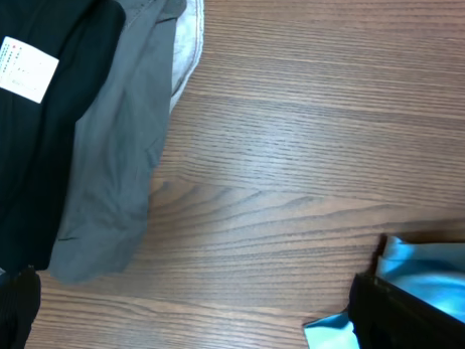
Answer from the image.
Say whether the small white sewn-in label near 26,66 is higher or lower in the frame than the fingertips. Higher.
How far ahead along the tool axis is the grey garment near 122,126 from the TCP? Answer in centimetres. Around 15.8 cm.
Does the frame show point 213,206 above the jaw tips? Yes.
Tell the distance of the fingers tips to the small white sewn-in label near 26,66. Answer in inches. Around 5.9 in.
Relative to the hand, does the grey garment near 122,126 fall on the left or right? Left.
